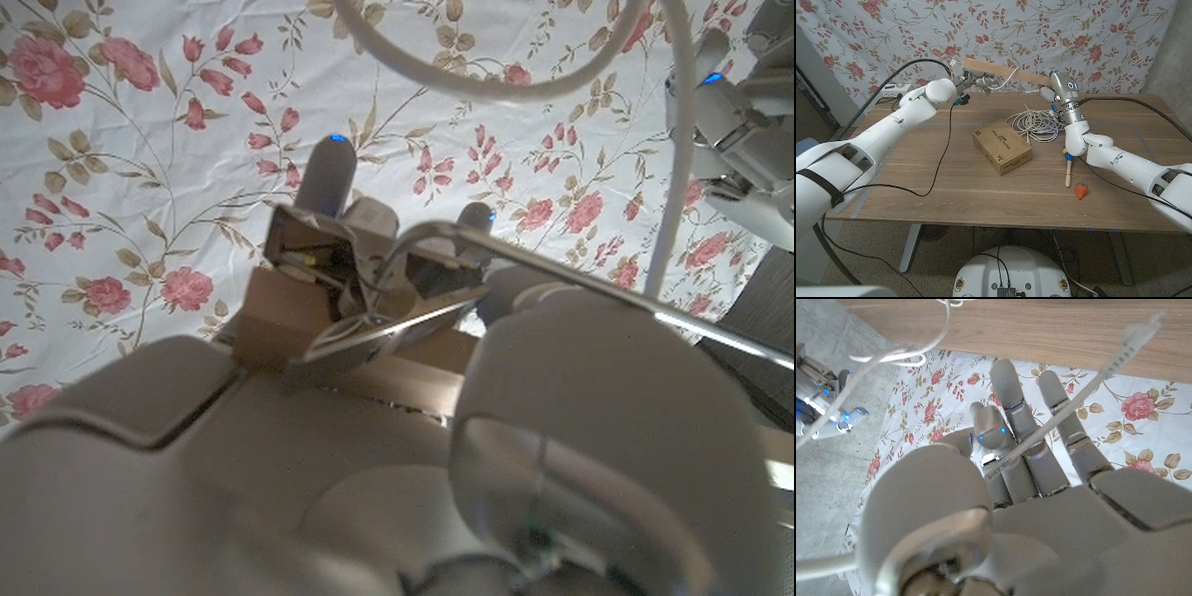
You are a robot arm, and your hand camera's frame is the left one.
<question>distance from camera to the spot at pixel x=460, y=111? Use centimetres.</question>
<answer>Around 44.4 cm</answer>
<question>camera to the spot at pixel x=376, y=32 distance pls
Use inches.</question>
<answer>Around 14.3 in</answer>
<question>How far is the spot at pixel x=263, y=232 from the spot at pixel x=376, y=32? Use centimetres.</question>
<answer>Around 22.5 cm</answer>
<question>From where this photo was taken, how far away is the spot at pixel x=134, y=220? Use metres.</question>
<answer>Around 0.362 m</answer>
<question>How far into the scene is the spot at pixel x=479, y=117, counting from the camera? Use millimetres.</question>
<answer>Around 458 mm</answer>
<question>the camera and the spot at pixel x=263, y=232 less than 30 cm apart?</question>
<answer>Nope</answer>
